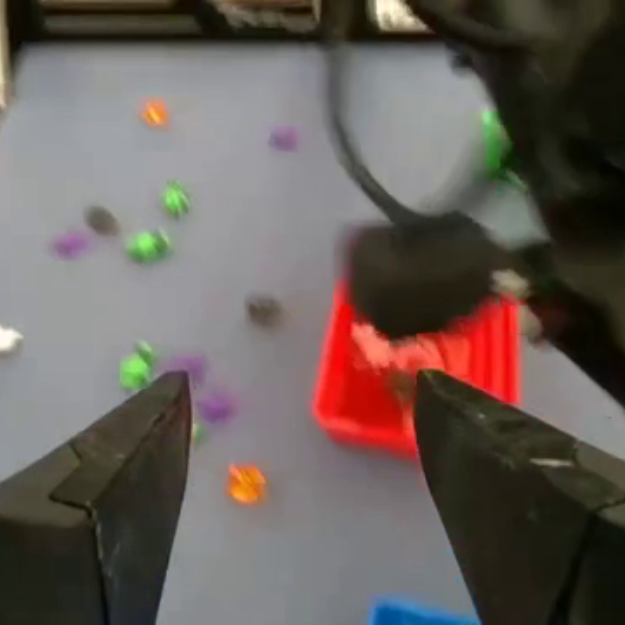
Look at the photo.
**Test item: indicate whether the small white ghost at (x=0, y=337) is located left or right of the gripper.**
left

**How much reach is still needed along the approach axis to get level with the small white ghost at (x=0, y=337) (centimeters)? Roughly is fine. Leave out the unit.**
29

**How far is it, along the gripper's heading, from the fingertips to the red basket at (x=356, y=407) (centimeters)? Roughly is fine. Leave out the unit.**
24

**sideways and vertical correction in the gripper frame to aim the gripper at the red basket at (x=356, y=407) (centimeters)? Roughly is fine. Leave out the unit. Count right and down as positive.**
+6, +14

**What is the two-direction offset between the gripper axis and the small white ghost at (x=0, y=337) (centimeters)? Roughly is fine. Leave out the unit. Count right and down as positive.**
-19, +11

